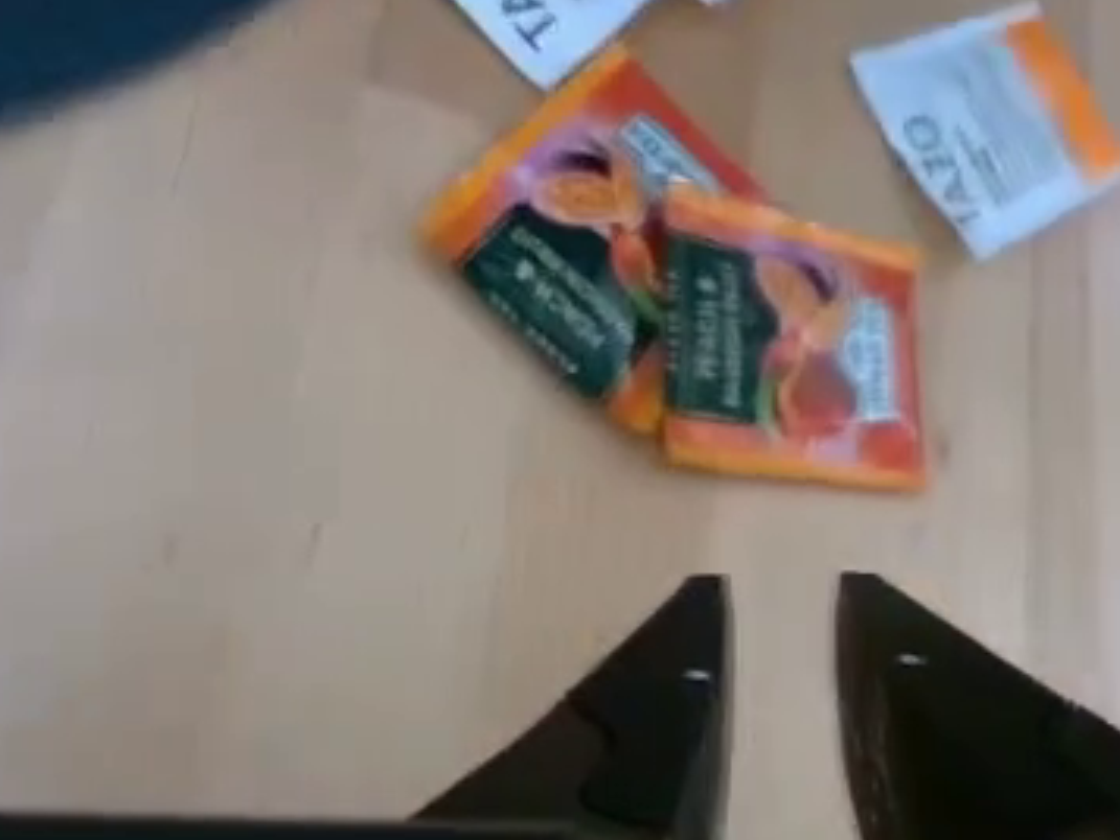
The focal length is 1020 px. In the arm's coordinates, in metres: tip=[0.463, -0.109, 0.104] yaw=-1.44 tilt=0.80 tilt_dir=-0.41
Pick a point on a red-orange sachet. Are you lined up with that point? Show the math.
Red-orange sachet: pixel (792, 293)
Where the gripper would land, going straight down: (472, 692)
Gap right in the image ≈ 0.069 m
Gap up in the image ≈ 0.096 m
Image right, in the arm's axes = (cos(yaw), sin(yaw)) = (cos(-1.44), sin(-1.44)) = (0.130, -0.991)
Image up, in the arm's axes = (-sin(yaw), cos(yaw)) = (0.991, 0.130)
Move = gap right · image right + gap up · image up = 0.069 · (0.130, -0.991) + 0.096 · (0.991, 0.130) = (0.104, -0.056) m
New position = tip + move = (0.463, -0.109) + (0.104, -0.056) = (0.567, -0.165) m
Length of the move = √(0.104² + (-0.056)²) = 0.118 m
Lined up (within 0.02 m)? 0.118 ≥ 0.02, so no
